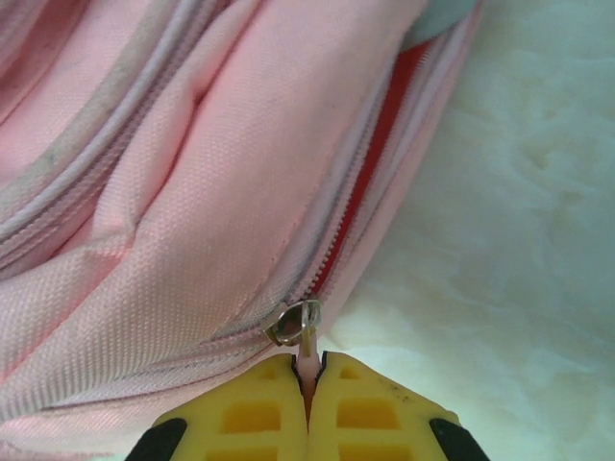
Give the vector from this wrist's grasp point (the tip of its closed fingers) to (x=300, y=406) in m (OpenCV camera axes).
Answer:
(-0.002, -0.005, -0.026)

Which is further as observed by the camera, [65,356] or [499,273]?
[499,273]

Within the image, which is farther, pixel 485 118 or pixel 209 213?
pixel 485 118

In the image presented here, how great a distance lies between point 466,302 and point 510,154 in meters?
0.06

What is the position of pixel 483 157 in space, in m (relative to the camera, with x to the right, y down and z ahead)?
(0.073, -0.032, 0.156)

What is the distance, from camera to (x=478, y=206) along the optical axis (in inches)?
6.09

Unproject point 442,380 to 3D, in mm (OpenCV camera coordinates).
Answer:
(54, 59, 151)

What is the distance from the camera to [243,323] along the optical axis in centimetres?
8.4

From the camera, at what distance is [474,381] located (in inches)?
5.88

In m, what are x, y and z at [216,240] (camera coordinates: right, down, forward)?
(-0.018, 0.001, 0.075)

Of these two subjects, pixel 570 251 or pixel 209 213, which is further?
pixel 570 251

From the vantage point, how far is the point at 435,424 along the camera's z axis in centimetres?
6.0

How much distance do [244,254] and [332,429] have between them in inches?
1.46

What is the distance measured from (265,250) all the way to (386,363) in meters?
0.10

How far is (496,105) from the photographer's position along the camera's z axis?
157mm

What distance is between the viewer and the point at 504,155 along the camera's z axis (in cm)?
15.5

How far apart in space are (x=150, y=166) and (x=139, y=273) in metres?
0.02

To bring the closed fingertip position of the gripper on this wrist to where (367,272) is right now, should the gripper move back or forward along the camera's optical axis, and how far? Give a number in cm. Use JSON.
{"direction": "forward", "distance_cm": 6.7}

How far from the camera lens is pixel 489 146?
0.512 ft

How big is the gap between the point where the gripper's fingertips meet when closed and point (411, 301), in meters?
0.08

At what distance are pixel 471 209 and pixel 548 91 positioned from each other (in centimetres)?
5.8

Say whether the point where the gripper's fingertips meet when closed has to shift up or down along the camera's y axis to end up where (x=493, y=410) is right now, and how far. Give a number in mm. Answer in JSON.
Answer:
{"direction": "down", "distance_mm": 34}

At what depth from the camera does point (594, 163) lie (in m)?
0.15

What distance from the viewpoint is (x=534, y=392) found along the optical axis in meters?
0.14
